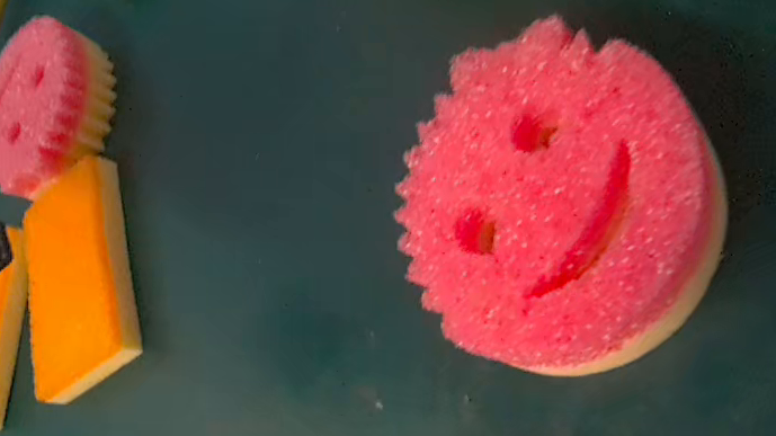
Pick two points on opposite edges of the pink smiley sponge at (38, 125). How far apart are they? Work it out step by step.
Real span ≈ 10.0 cm
Opposite edges: (7, 193), (80, 34)
Span in pixels = √((80 - 7)² + (193 - 34)²) = 175 px
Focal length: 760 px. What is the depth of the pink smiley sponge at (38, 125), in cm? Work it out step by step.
Distance from the camera = focal length × real span / span in pixels = 760 × 10.0 / 175 = 43.4 cm
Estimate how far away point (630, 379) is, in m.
0.246
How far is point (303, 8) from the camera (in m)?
0.380
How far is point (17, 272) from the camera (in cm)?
47.7
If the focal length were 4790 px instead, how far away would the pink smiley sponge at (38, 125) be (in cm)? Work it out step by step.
Distance from the camera = focal length × real span / span in pixels = 4790 × 10.0 / 175 = 273.7 cm
